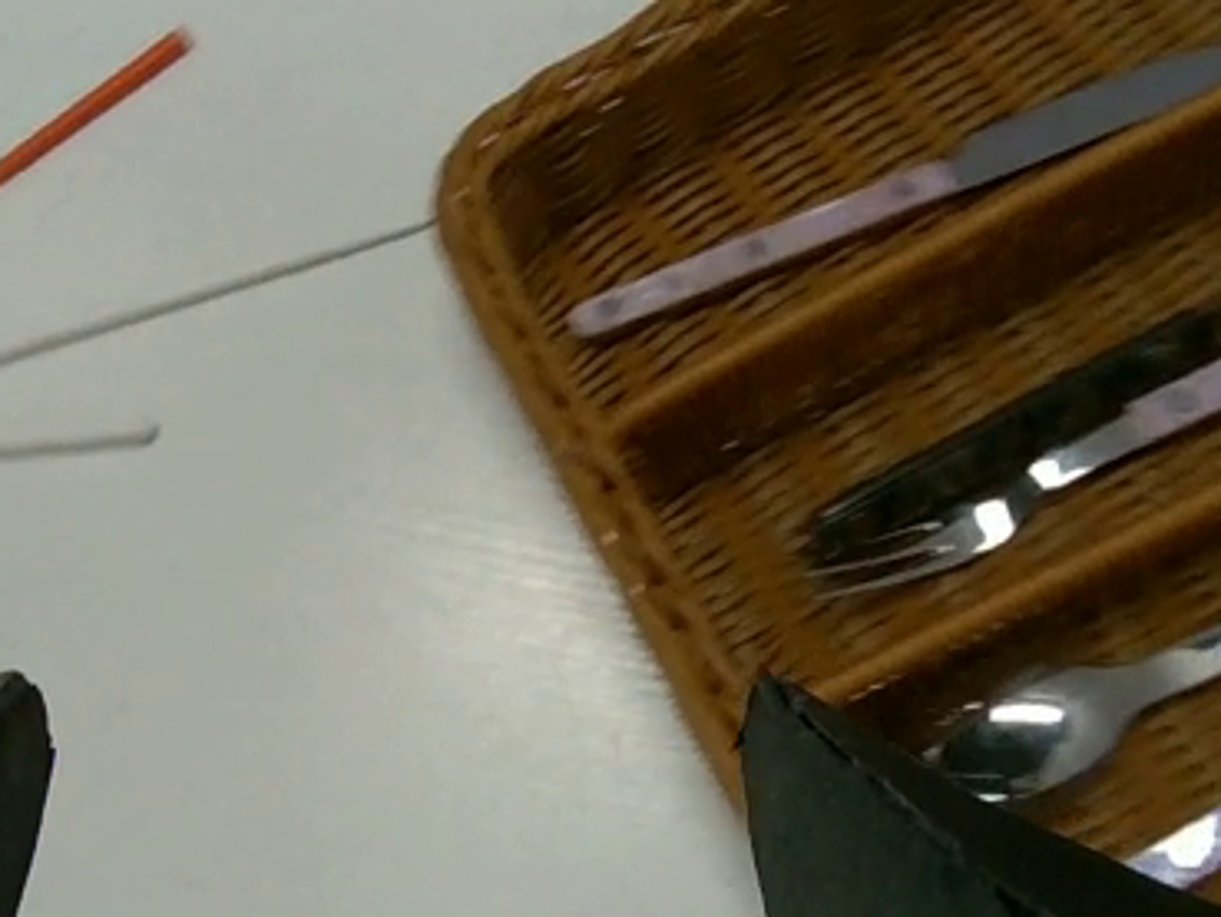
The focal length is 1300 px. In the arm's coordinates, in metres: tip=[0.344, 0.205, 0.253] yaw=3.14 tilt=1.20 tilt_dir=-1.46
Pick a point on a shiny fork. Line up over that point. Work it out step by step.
Shiny fork: pixel (977, 511)
Going straight down, the gripper lands at: (640, 857)
Offset right in the image: about 0.097 m
Offset up in the image: about 0.088 m
Image right, in the arm's axes = (cos(yaw), sin(yaw)) = (cos(3.14), sin(3.14)) = (-1.000, 0.002)
Image up, in the arm's axes = (-sin(yaw), cos(yaw)) = (-0.002, -1.000)
Move = offset right * image right + offset up * image up = 0.097 * (-1.000, 0.002) + 0.088 * (-0.002, -1.000) = (-0.097, -0.088) m
New position = tip + move = (0.344, 0.205) + (-0.097, -0.088) = (0.247, 0.117) m
Length of the move = sqrt((-0.097)^2 + (-0.088)^2) = 0.131 m
Lined up before moving (within 0.02 m)? 0.131 >= 0.02, so no
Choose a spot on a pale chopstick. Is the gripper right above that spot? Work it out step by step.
Pale chopstick: pixel (167, 306)
Going straight down, the gripper lands at: (640, 857)
Offset right in the image: about -0.157 m
Offset up in the image: about 0.189 m
Image right, in the arm's axes = (cos(yaw), sin(yaw)) = (cos(3.14), sin(3.14)) = (-1.000, 0.002)
Image up, in the arm's axes = (-sin(yaw), cos(yaw)) = (-0.002, -1.000)
Move = offset right * image right + offset up * image up = -0.157 * (-1.000, 0.002) + 0.189 * (-0.002, -1.000) = (0.157, -0.189) m
New position = tip + move = (0.344, 0.205) + (0.157, -0.189) = (0.501, 0.016) m
Length of the move = sqrt(0.157^2 + (-0.189)^2) = 0.246 m
Lined up (within 0.02 m)? 0.246 >= 0.02, so no
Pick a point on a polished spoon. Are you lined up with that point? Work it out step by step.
Polished spoon: pixel (1027, 733)
Going straight down, the gripper lands at: (640, 857)
Offset right in the image: about 0.103 m
Offset up in the image: about 0.028 m
Image right, in the arm's axes = (cos(yaw), sin(yaw)) = (cos(3.14), sin(3.14)) = (-1.000, 0.002)
Image up, in the arm's axes = (-sin(yaw), cos(yaw)) = (-0.002, -1.000)
Move = offset right * image right + offset up * image up = 0.103 * (-1.000, 0.002) + 0.028 * (-0.002, -1.000) = (-0.103, -0.028) m
New position = tip + move = (0.344, 0.205) + (-0.103, -0.028) = (0.241, 0.177) m
Length of the move = sqrt((-0.103)^2 + (-0.028)^2) = 0.107 m
Lined up (within 0.02 m)? 0.107 >= 0.02, so no
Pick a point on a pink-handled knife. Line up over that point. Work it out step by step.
Pink-handled knife: pixel (911, 196)
Going straight down, the gripper lands at: (640, 857)
Offset right in the image: about 0.089 m
Offset up in the image: about 0.186 m
Image right, in the arm's axes = (cos(yaw), sin(yaw)) = (cos(3.14), sin(3.14)) = (-1.000, 0.002)
Image up, in the arm's axes = (-sin(yaw), cos(yaw)) = (-0.002, -1.000)
Move = offset right * image right + offset up * image up = 0.089 * (-1.000, 0.002) + 0.186 * (-0.002, -1.000) = (-0.089, -0.186) m
New position = tip + move = (0.344, 0.205) + (-0.089, -0.186) = (0.255, 0.019) m
Length of the move = sqrt((-0.089)^2 + (-0.186)^2) = 0.206 m
Lined up before moving (within 0.02 m)? 0.206 >= 0.02, so no
